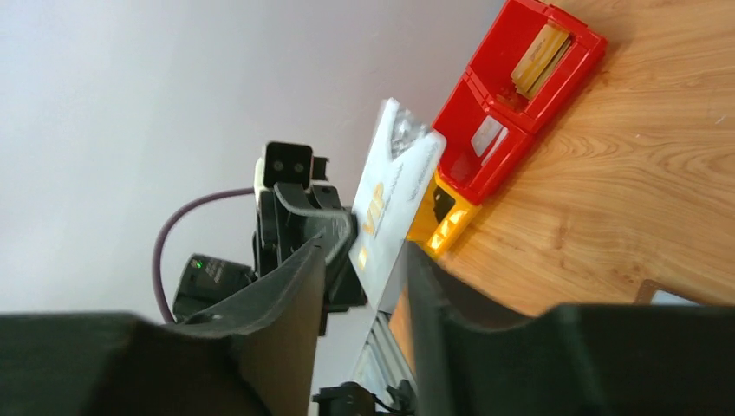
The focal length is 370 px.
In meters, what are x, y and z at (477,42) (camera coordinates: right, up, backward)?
(0.220, 0.318, -0.718)

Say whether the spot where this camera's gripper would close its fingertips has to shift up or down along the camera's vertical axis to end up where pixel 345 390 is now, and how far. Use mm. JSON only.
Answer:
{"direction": "down", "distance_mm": 218}

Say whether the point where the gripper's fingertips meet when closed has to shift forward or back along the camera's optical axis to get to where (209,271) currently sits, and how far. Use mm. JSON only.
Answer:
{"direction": "forward", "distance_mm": 161}

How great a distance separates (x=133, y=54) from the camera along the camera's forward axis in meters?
0.611

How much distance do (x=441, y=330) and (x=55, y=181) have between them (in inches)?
30.39

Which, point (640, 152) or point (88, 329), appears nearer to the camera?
point (88, 329)

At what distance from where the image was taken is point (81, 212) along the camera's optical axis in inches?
25.27

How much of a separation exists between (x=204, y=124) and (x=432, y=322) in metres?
0.662

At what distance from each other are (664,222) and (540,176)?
0.555 feet

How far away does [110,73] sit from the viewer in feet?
1.999

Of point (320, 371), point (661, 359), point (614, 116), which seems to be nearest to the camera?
point (661, 359)

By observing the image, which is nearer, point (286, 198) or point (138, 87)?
point (286, 198)

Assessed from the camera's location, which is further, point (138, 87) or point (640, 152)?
point (138, 87)

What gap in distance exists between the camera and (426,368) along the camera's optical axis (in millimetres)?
95

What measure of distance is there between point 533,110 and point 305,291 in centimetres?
42.8

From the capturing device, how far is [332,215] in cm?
21.2

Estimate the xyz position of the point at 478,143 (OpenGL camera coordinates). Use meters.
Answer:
(0.190, 0.103, -0.612)

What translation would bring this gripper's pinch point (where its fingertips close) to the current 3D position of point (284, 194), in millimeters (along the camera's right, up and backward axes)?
(-52, 26, -125)

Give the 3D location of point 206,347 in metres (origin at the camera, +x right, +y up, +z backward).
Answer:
(-0.019, -0.017, -0.045)

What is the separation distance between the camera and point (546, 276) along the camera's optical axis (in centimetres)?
39.5

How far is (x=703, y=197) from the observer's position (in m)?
0.276

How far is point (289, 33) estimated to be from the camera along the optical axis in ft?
2.139

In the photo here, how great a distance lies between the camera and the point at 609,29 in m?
0.423

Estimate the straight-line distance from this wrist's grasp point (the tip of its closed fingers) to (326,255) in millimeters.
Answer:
65

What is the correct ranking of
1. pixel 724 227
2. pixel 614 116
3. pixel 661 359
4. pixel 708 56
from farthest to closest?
pixel 614 116 > pixel 708 56 > pixel 724 227 > pixel 661 359

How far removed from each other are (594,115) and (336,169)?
0.434 meters

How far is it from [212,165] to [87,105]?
0.218 meters
